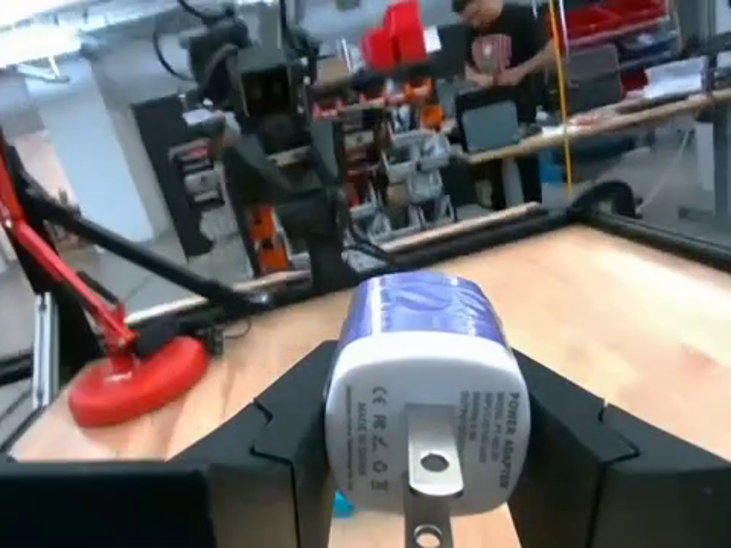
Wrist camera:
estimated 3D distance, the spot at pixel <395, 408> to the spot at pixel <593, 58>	12 ft
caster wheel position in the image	Not in this picture
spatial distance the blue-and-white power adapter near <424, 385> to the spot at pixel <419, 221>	8 ft
